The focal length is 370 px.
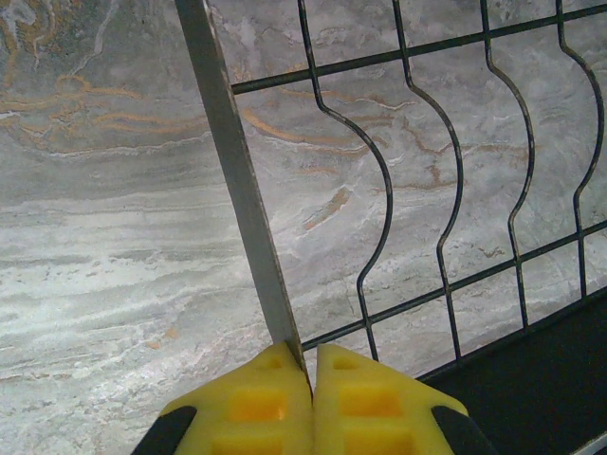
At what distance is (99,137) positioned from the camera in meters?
0.123

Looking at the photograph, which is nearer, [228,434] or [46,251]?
[228,434]

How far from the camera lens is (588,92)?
0.608 feet

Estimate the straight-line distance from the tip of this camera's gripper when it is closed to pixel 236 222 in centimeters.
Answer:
6.8

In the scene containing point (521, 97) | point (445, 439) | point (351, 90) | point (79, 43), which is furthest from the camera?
point (521, 97)

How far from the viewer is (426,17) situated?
0.152 m

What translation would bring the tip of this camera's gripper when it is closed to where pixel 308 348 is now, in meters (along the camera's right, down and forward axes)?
(-0.001, 0.017, 0.067)

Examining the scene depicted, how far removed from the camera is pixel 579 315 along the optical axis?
0.659 ft

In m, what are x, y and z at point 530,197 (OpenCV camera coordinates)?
(0.111, -0.015, 0.184)

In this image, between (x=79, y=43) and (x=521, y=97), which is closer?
(x=79, y=43)

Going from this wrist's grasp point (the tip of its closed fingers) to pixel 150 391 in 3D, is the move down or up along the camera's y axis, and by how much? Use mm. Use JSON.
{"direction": "down", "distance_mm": 28}

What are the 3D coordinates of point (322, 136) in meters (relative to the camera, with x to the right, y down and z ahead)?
(0.006, -0.036, 0.147)

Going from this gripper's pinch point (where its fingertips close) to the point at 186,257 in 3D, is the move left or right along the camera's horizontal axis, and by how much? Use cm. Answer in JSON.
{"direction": "left", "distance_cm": 4.7}

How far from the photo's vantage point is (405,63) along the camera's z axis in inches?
6.01

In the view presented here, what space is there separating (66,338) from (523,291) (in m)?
0.207

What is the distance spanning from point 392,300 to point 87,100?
0.142 metres

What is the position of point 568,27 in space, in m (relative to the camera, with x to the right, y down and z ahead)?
(0.124, -0.095, 0.175)

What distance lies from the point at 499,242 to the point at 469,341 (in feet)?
0.172

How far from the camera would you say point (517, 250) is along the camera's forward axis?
18.7 centimetres

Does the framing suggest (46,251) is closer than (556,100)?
Yes

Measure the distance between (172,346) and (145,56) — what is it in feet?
0.343

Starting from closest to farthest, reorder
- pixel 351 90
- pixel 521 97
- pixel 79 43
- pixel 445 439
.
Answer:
pixel 445 439
pixel 79 43
pixel 351 90
pixel 521 97

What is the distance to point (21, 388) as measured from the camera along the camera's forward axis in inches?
5.04

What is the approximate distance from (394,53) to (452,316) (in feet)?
0.405

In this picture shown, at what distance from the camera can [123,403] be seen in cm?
13.9

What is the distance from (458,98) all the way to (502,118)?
0.026 metres

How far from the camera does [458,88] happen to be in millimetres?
162
